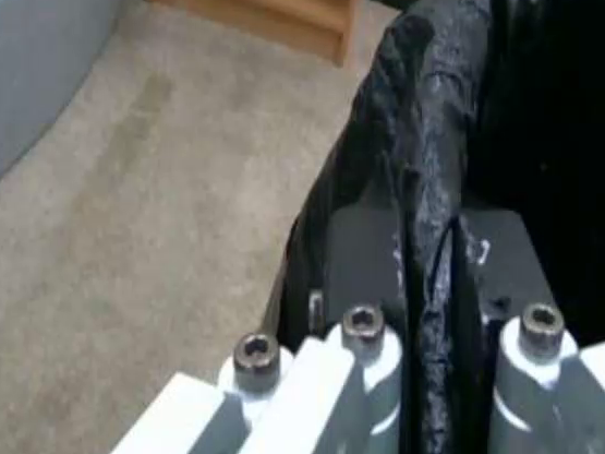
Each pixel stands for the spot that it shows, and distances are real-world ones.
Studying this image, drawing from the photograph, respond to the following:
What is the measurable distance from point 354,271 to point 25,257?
634 millimetres

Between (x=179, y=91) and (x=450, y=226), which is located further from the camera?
(x=179, y=91)

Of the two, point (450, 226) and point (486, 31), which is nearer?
point (450, 226)

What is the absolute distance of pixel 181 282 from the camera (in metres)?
0.658

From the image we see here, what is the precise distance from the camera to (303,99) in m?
0.962

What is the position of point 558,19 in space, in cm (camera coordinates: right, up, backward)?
(8.2, 5.0, -15.9)

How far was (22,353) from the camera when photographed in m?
0.565

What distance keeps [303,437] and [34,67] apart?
0.746 m

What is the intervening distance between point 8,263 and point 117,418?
0.200m

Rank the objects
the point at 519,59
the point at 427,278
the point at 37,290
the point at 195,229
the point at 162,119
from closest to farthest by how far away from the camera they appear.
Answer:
the point at 427,278 < the point at 519,59 < the point at 37,290 < the point at 195,229 < the point at 162,119

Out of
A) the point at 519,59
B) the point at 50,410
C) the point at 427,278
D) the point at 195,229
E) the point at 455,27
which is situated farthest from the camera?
the point at 195,229

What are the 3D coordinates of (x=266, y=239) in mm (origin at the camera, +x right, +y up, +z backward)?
(-44, -12, -730)

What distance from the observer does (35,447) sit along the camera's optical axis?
511 millimetres

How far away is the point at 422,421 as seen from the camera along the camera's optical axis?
8.5 cm

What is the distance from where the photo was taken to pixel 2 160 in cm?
69.4

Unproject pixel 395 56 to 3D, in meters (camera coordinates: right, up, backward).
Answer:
(0.022, 0.030, -0.122)

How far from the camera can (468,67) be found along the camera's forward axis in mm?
119

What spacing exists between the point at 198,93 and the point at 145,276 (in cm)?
33.0

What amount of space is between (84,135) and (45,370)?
0.304 m

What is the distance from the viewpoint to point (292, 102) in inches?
37.64

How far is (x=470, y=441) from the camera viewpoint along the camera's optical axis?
0.084m

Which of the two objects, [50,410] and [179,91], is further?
[179,91]

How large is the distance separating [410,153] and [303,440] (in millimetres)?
58
